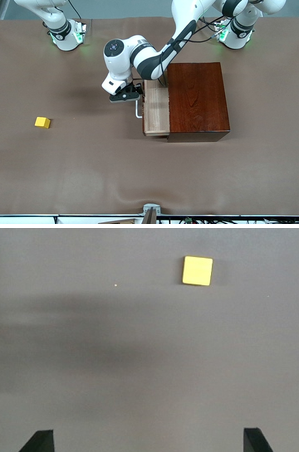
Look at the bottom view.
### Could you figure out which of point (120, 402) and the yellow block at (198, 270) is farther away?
Point (120, 402).

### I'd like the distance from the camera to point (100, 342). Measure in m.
0.673 m.

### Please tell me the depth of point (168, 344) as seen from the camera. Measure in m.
0.662 m.

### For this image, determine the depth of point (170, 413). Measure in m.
0.704 m.

